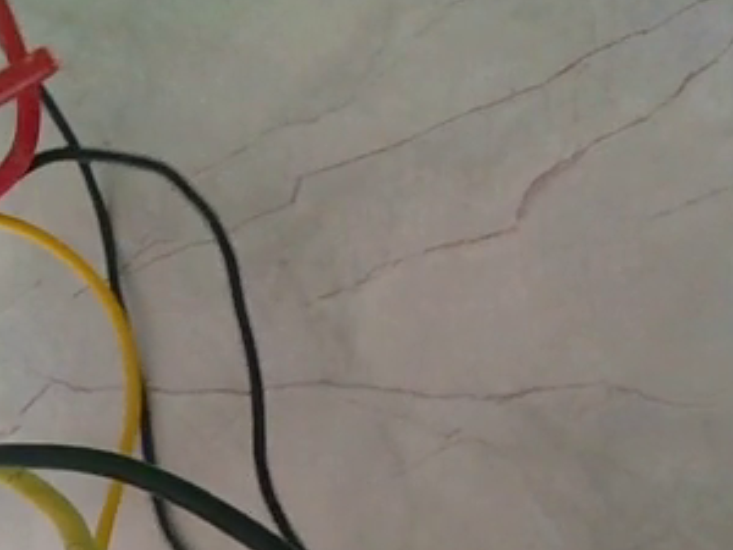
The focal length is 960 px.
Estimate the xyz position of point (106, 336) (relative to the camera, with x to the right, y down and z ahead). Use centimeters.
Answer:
(-4.3, 1.0, 15.9)

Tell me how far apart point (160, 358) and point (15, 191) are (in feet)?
0.146

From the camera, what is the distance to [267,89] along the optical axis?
142 millimetres

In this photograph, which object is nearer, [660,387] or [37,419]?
[660,387]

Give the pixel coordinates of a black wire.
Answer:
[172, 485]

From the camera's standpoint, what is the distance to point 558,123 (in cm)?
11.9

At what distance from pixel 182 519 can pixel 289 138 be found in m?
0.061

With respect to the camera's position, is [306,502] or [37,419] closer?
[306,502]

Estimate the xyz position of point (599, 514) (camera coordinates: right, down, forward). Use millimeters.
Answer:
(28, 29, 114)

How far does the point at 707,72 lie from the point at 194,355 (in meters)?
0.083

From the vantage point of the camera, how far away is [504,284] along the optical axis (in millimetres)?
122

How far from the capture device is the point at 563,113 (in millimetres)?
119

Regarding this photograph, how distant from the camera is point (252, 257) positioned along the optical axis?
14.3 cm

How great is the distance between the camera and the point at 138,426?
0.503 ft

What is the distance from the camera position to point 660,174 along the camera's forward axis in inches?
4.43

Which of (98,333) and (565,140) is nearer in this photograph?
(565,140)

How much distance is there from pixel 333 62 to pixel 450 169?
2.4cm

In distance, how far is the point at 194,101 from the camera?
0.491 ft
